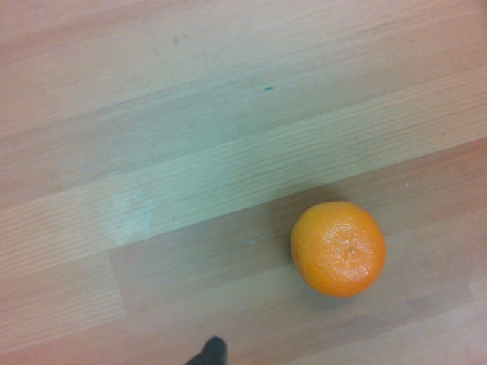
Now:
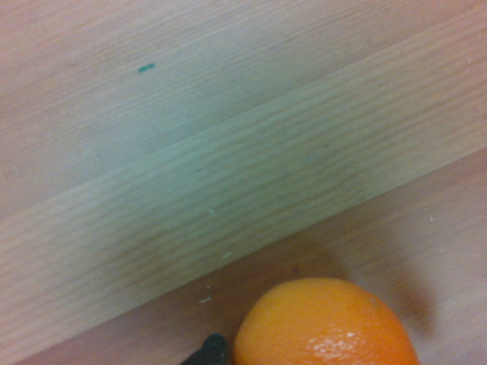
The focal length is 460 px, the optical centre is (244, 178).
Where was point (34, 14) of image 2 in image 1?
[220, 56]
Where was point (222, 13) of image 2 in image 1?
[310, 66]
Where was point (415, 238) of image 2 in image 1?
[396, 194]
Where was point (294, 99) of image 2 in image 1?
[341, 113]
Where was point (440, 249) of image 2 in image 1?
[410, 202]
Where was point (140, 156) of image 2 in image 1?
[259, 132]
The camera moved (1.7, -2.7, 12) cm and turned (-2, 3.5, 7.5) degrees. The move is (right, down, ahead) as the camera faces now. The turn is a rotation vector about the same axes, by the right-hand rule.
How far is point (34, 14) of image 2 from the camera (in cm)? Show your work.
In image 1: (220, 56)
Lens distortion: small
Without the rotation = (220, 56) rotated by (2, -3.5, -7.5) degrees = (174, 44)
Disparity in x = 174 - 34 = 140 px
Pixels from centre = 174 - 244 = -70 px
Depth = (focal length · move right - pixels from centre · move ahead) / disparity = (460 · 1.7 - (-70) · 12) / 140 = (782 - (-840)) / 140 = 1622 / 140 = 11.6 cm
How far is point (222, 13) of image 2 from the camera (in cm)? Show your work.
In image 1: (310, 66)
Lens distortion: small
Without the rotation = (310, 66) rotated by (2, -3.5, -7.5) degrees = (266, 44)
Disparity in x = 266 - 222 = 44 px
Pixels from centre = 266 - 244 = 22 px
Depth = (focal length · move right - pixels from centre · move ahead) / disparity = (460 · 1.7 - 22 · 12) / 44 = (782 - 264) / 44 = 518 / 44 = 11.8 cm
